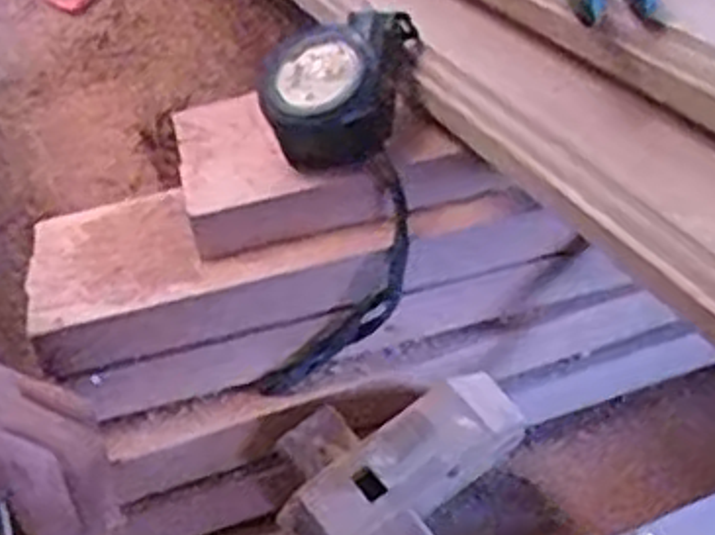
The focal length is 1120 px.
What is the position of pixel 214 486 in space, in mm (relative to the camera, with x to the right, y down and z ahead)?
(-64, 98, 492)

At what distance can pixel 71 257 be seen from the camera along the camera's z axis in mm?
523

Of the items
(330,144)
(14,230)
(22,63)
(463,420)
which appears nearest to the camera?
(463,420)

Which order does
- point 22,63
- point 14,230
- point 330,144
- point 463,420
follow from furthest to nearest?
1. point 22,63
2. point 14,230
3. point 330,144
4. point 463,420

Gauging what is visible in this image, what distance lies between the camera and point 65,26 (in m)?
1.017

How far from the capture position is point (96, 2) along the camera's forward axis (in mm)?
1037

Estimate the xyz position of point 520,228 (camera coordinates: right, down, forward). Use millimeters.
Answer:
(71, -17, 502)

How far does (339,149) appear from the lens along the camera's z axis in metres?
0.491

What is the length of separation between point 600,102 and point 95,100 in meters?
0.609

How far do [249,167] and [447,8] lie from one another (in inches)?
4.72

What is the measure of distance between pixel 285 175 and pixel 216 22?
54.2 cm

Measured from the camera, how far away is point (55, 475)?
0.358 metres

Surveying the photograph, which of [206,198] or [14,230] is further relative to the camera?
[14,230]

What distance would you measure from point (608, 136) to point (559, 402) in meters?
0.178

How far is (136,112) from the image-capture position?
935 mm

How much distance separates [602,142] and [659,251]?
0.058 m

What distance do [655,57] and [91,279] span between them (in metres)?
0.259

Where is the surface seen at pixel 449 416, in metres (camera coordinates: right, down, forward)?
(0.036, 0.059, 0.447)

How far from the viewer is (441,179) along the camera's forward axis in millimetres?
521

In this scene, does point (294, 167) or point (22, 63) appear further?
point (22, 63)

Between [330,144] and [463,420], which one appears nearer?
[463,420]

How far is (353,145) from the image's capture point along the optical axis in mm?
489

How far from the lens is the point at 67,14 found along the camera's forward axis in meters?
1.019
